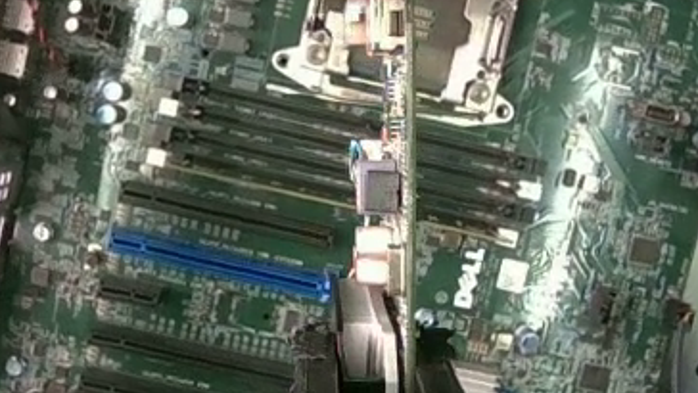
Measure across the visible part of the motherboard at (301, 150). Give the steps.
Physical size ≈ 29.7 cm
Edges: (0, 87), (697, 233)
Apparent size = sqrt((697 - 0)^2 + (233 - 87)^2) = 712 px
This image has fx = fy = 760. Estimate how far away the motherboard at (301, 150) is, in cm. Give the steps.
Distance = focal length * physical size / apparent size = 760 * 29.7 / 712 = 31.7 cm
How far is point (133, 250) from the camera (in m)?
0.307
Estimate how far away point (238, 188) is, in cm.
31.4
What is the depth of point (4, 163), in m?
0.293
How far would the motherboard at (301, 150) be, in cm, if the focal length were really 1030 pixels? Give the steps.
Distance = focal length * physical size / apparent size = 1030 * 29.7 / 712 = 43.0 cm
